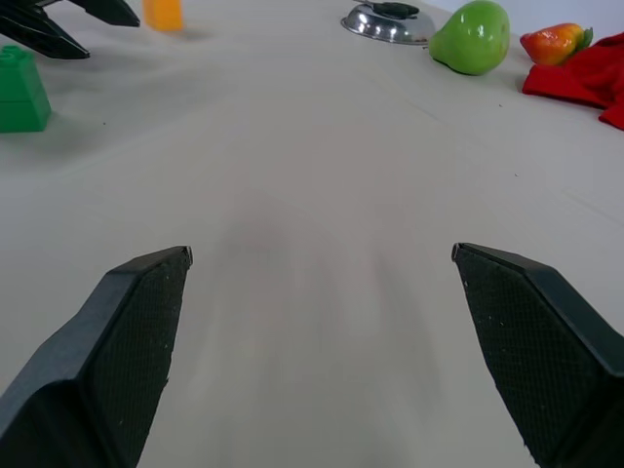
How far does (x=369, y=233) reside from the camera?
0.197 meters

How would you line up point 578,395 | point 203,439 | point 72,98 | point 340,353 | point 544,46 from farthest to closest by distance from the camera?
1. point 544,46
2. point 72,98
3. point 340,353
4. point 203,439
5. point 578,395

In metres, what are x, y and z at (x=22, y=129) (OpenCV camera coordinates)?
(-0.176, -0.064, 0.236)

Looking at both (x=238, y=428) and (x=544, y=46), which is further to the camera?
(x=544, y=46)

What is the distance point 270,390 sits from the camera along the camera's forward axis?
13.0cm

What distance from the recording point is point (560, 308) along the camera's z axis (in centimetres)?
6.5

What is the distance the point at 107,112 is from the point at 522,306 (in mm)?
283

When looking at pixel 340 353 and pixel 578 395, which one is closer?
pixel 578 395

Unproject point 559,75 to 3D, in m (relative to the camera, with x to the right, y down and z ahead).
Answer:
(0.264, -0.164, 0.401)

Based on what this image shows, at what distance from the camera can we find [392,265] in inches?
7.13

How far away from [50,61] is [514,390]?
39.2 cm

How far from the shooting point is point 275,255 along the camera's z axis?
0.585ft

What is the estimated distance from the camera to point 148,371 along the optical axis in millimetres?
73

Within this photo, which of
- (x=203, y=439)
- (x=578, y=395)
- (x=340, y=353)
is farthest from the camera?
(x=340, y=353)

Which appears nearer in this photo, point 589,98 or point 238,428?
point 238,428

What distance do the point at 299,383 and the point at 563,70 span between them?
0.448m

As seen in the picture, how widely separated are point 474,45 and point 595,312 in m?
0.418

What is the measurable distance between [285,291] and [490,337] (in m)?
0.094

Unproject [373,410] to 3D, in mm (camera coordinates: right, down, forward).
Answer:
(22, 59, 127)

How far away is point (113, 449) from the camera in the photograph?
0.197 ft

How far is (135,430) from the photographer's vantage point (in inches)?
2.63

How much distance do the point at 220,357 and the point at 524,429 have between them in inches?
3.85

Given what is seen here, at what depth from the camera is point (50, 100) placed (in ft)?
0.891
